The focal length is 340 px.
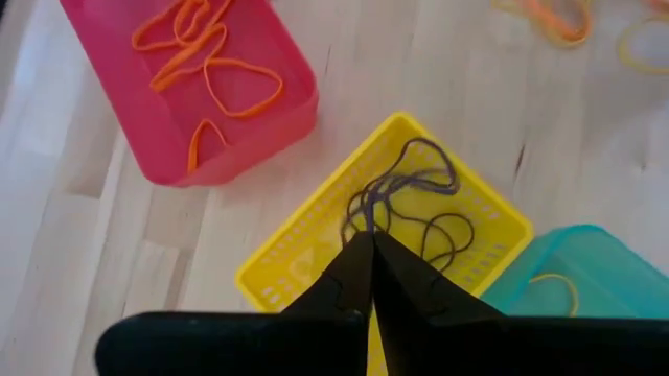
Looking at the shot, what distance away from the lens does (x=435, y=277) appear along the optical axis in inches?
2.92

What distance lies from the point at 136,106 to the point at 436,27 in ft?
0.804

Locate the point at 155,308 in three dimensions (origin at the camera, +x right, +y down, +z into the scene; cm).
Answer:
(-14.6, 9.3, 26.9)

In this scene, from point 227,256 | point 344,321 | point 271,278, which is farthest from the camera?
point 227,256

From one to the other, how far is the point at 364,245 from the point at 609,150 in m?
0.258

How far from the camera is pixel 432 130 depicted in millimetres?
267

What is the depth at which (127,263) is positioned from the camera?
10.84 inches

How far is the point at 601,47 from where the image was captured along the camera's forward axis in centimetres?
26.3

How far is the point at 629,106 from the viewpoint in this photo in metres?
0.256

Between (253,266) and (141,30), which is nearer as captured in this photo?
(253,266)

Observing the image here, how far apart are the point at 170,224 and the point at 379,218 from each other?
0.558ft

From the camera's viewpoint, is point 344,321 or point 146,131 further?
point 146,131

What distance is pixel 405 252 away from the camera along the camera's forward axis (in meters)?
0.091

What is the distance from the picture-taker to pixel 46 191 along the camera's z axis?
0.290 metres

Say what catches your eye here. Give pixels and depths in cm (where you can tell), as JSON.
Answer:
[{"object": "dark rubber band", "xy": [444, 189]}, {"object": "yellow basket", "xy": [303, 251], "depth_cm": 26.0}]

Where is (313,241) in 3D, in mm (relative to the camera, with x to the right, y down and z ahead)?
(-19, 38, 261)

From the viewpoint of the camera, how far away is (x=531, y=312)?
243 mm

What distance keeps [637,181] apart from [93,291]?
0.433 m
